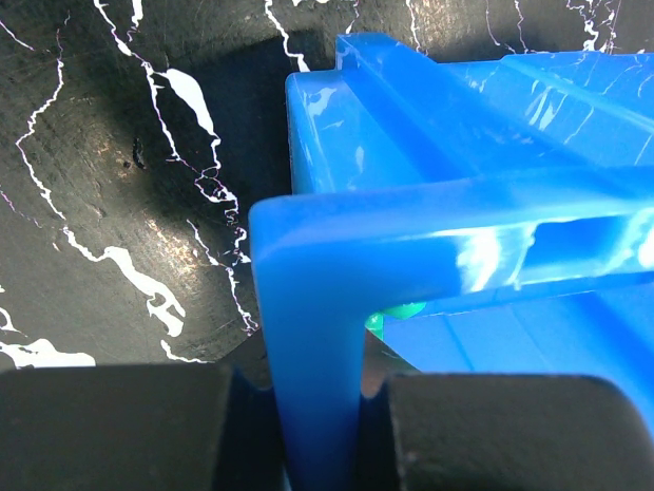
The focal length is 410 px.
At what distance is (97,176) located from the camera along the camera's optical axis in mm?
152

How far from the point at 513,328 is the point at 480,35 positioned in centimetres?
14.0

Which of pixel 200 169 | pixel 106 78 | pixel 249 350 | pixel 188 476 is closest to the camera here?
pixel 188 476

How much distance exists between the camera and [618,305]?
0.215 metres

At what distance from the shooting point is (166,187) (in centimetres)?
16.2

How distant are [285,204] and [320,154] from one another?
0.037 meters

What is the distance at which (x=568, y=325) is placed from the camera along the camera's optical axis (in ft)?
0.690

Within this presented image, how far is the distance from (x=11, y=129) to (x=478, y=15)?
18.5cm

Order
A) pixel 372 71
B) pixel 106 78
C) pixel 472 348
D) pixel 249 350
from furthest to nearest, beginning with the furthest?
pixel 472 348, pixel 106 78, pixel 372 71, pixel 249 350

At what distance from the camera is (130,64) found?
14.1 centimetres

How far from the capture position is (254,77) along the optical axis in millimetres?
156

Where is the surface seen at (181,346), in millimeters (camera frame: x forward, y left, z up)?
(195, 69, -48)

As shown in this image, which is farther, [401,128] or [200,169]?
[200,169]

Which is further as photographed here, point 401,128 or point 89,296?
point 89,296

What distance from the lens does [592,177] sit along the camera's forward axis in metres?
0.060

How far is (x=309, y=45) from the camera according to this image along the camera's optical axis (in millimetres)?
158

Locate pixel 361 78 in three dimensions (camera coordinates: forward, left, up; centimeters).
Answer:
(12.0, -1.0, 4.9)

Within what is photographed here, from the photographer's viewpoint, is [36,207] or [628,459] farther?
[36,207]

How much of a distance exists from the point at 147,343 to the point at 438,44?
18.5 centimetres

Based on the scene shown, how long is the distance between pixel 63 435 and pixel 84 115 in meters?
0.141

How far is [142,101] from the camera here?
147 mm

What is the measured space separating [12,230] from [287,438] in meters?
0.145

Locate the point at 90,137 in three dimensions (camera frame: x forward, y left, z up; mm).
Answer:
(146, 85, 38)
